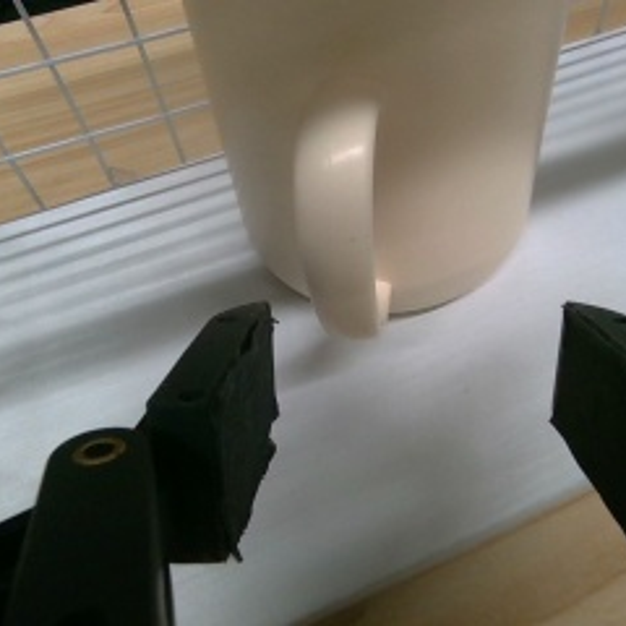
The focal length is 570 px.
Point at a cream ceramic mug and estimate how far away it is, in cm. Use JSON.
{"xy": [418, 209], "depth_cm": 12.7}
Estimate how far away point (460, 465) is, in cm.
13.5
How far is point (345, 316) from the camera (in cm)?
10.7
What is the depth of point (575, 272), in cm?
16.5
